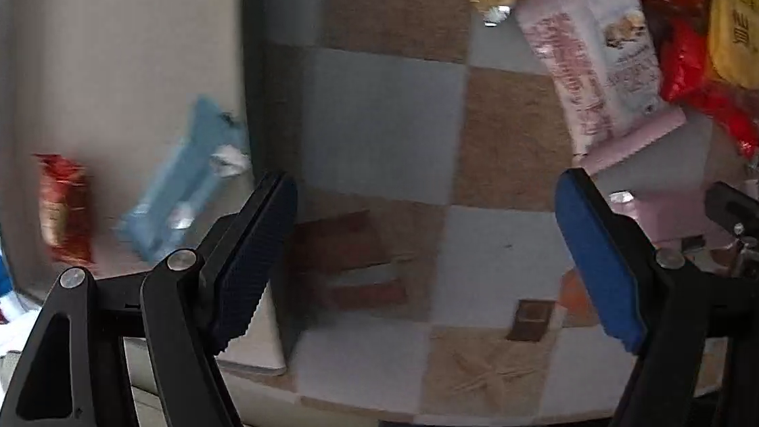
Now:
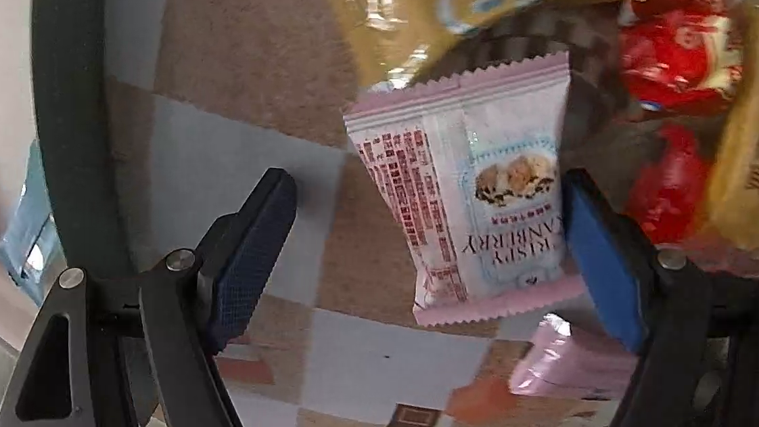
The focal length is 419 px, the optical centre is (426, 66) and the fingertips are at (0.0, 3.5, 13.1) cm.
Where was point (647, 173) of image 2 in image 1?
[667, 48]
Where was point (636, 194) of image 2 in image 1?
[663, 61]
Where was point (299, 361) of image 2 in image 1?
[431, 269]
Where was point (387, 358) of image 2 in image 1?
[509, 248]
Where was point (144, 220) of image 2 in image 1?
[295, 155]
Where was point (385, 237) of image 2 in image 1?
[503, 126]
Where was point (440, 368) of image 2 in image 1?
[552, 251]
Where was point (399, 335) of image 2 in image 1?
[518, 221]
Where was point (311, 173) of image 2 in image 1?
[442, 87]
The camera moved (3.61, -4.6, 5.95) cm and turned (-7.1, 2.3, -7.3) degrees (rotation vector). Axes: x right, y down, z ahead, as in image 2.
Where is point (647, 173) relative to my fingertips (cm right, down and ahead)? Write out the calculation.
Match in image 1: (667, 48)
Lens distortion: too large to triangulate
Depth ≈ 11.4 cm
Right of the camera ≈ 6.9 cm
Down from the camera ≈ 3.3 cm
Offset = (right, down, depth) − fingertips = (6.9, 3.3, 11.4) − (0.0, 3.5, 13.1) = (6.9, -0.2, -1.7) cm
Is that point where the fingertips would close? no
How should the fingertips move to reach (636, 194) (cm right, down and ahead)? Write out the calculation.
Match in image 1: (663, 61)
Lens distortion: too large to triangulate
Depth ≈ 11.5 cm
Right of the camera ≈ 6.6 cm
Down from the camera ≈ 4.0 cm
Offset = (right, down, depth) − fingertips = (6.6, 4.0, 11.5) − (0.0, 3.5, 13.1) = (6.6, 0.5, -1.6) cm
Is that point where the fingertips would close? no
